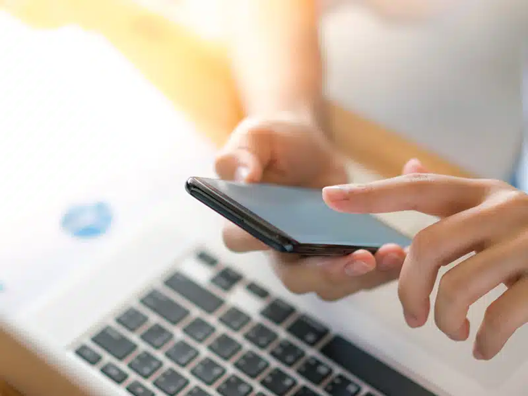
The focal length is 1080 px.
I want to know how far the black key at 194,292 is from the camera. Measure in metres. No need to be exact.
0.64
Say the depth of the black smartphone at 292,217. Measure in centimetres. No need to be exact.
60
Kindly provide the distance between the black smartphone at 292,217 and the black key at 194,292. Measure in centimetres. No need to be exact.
8
